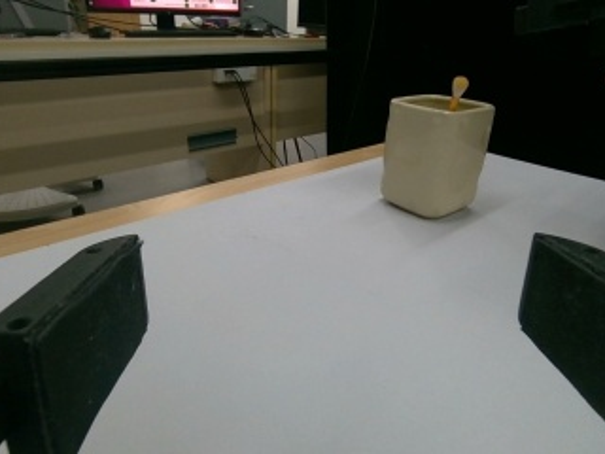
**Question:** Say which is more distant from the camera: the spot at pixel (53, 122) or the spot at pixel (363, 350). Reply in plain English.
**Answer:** For the spot at pixel (53, 122) versus the spot at pixel (363, 350), the deeper object is the spot at pixel (53, 122).

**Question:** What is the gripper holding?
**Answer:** Nothing, it's empty.

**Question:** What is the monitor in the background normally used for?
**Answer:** It is used to display images and text from a computer.

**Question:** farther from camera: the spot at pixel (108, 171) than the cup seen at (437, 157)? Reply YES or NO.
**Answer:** YES

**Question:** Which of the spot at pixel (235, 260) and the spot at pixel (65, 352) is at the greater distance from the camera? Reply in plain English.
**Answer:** Of the spot at pixel (235, 260) and the spot at pixel (65, 352), the more remote from the camera is the spot at pixel (235, 260).

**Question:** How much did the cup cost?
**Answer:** Can't tell from the photo.

